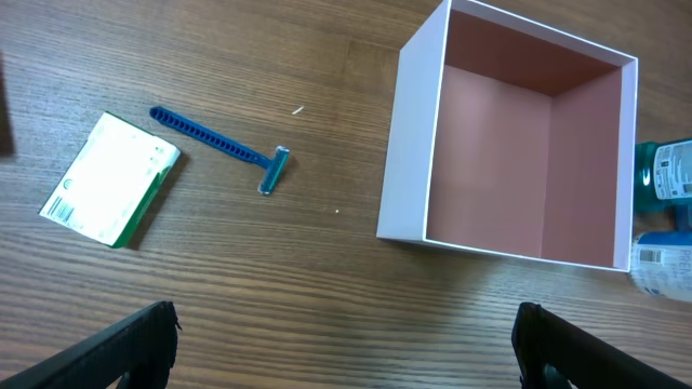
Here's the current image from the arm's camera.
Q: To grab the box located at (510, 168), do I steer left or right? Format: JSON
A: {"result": "right"}
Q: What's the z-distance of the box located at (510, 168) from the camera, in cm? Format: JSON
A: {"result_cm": 37.1}
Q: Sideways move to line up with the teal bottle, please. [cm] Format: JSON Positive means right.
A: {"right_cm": 33.3}
